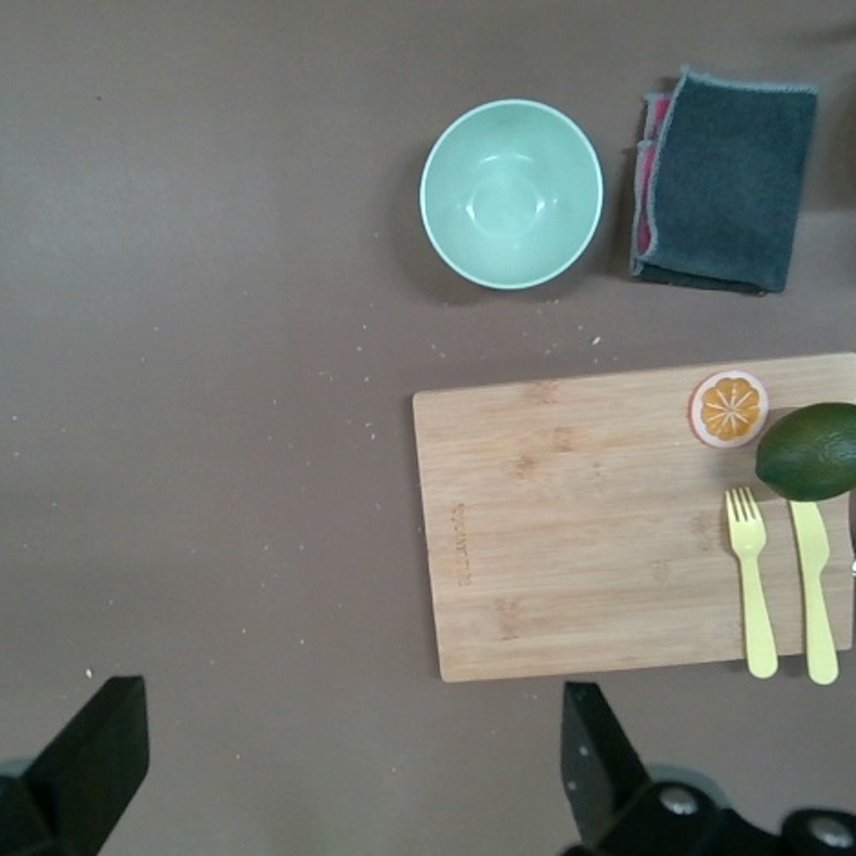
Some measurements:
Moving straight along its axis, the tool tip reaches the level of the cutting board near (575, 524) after 38 cm.
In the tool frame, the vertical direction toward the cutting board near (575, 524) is down.
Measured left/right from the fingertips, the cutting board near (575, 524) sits 14 cm to the right.
